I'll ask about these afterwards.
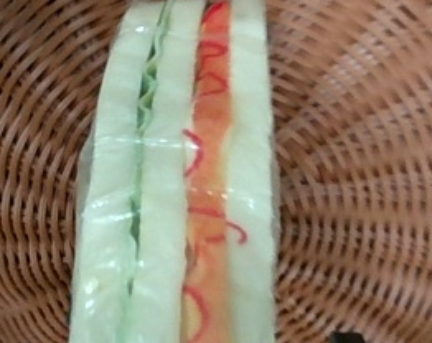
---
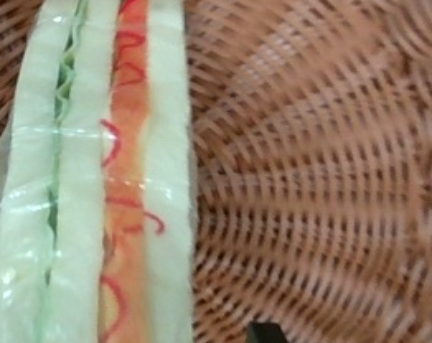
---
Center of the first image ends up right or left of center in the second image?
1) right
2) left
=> 2) left
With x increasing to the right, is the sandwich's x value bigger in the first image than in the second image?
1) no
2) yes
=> 2) yes
